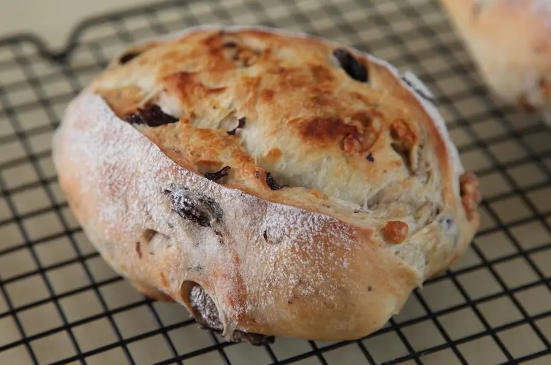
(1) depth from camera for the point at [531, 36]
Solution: 43.3 cm
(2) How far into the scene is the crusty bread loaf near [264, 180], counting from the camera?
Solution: 36.2 cm
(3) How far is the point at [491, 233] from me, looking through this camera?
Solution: 41.9 cm
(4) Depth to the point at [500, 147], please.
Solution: 46.1 cm
